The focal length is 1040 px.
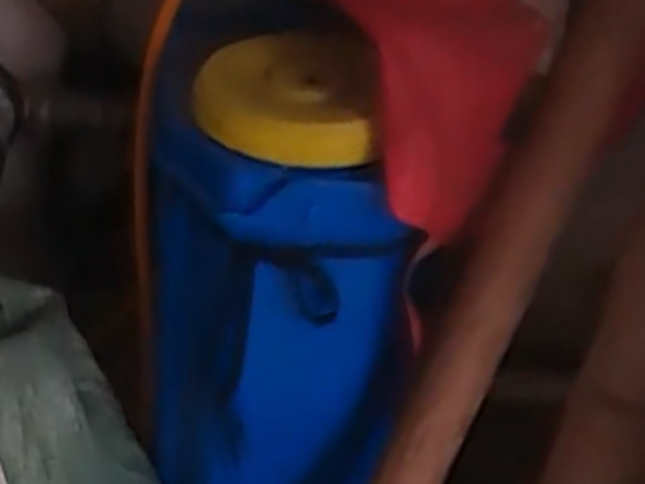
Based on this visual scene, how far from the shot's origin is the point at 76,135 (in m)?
1.00

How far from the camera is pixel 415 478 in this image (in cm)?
62.1

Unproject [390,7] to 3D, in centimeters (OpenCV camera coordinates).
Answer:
(3.3, -12.1, 55.4)

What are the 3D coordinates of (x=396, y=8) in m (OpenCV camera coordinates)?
(0.036, -0.120, 0.555)

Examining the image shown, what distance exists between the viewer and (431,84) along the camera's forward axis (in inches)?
21.81

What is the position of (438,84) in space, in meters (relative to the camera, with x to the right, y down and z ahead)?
(0.056, -0.081, 0.555)

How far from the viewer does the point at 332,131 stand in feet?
1.84

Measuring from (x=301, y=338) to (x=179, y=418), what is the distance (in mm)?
137

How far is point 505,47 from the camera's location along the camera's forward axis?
1.839ft

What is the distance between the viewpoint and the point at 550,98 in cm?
58.7

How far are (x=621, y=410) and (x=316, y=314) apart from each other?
209 millimetres

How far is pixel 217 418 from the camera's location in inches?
25.59

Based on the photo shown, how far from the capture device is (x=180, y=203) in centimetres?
61.7

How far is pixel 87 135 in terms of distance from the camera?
99.6cm
